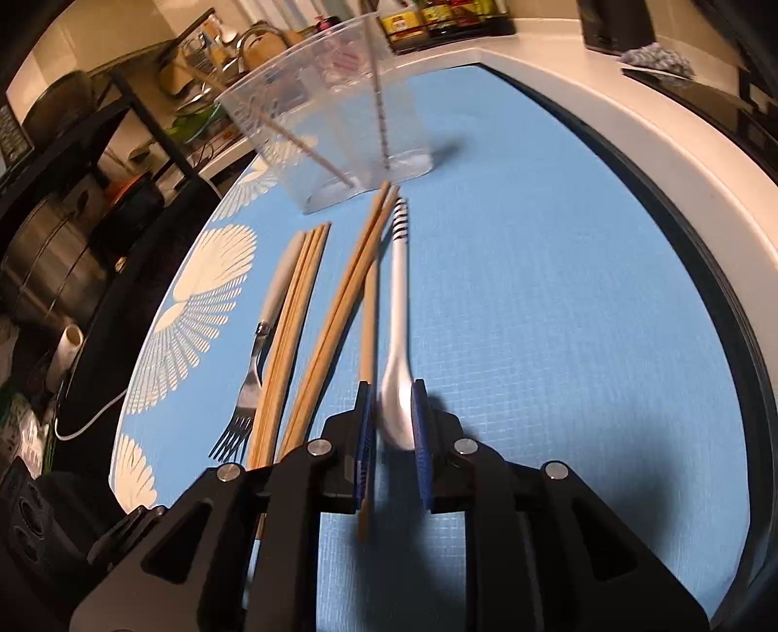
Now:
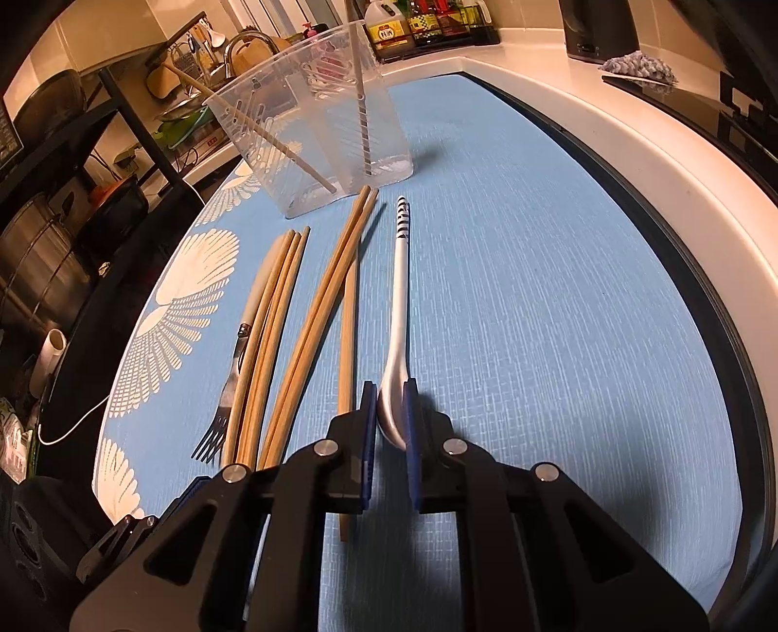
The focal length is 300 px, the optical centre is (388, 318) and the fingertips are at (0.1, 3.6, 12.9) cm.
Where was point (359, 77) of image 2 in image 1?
[374, 70]
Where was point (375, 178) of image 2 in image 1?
[394, 172]
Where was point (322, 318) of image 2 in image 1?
[341, 318]
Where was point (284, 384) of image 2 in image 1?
[303, 384]
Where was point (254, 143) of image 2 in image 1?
[269, 138]
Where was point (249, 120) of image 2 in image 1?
[263, 115]
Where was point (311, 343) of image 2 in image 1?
[331, 343]
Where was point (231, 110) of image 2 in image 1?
[244, 105]
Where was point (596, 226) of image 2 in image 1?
[620, 227]
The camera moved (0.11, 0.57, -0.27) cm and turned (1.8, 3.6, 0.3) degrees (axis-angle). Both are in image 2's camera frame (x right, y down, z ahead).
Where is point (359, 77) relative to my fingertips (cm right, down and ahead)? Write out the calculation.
In image 1: (374, 70)
Lens distortion: too large to triangulate
Estimated depth ≈ 17.9 cm
Right of the camera ≈ -2.3 cm
Down from the camera ≈ -19.2 cm
Offset = (right, down, depth) − fingertips = (-2.3, -19.2, 17.9) − (0.1, 3.6, 12.9) = (-2.4, -22.8, 5.0) cm
Between the fingers? no
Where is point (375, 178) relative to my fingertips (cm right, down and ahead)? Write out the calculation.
In image 1: (394, 172)
Lens distortion: small
Without the rotation = (394, 172) rotated by (-1.8, -3.6, -0.3) degrees = (374, 183)
Parallax in y = 183 − 178 = 5 px, too small to triangulate
Estimated depth ≈ 25.2 cm
Right of the camera ≈ -1.2 cm
Down from the camera ≈ -12.8 cm
Offset = (right, down, depth) − fingertips = (-1.2, -12.8, 25.2) − (0.1, 3.6, 12.9) = (-1.3, -16.4, 12.3) cm
Between the fingers? no
